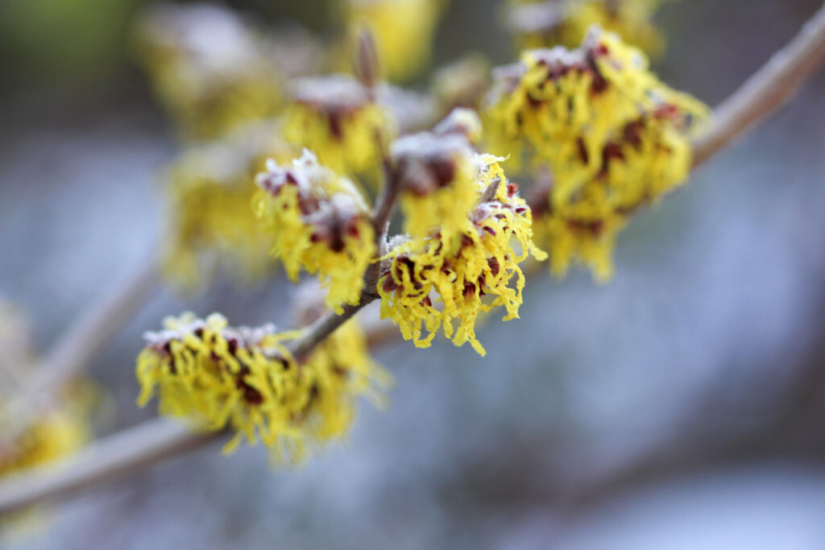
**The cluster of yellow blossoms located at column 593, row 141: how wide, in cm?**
I'd put it at 2.9cm.

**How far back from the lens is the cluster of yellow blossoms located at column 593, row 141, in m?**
0.143m from the camera.

